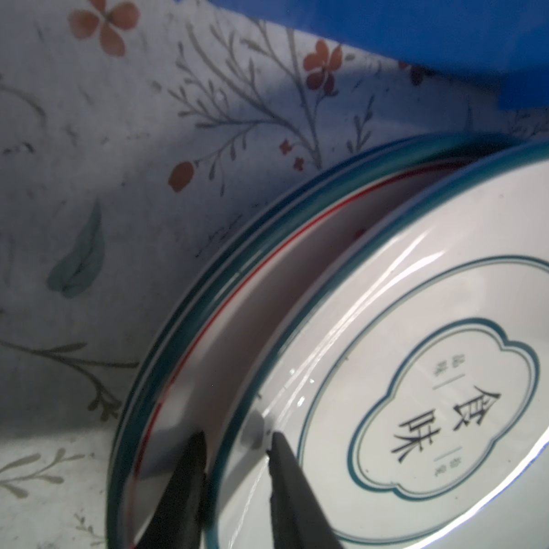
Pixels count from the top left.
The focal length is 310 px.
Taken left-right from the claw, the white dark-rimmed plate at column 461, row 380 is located 8.9 cm to the right.
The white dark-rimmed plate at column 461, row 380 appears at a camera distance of 12.0 cm.
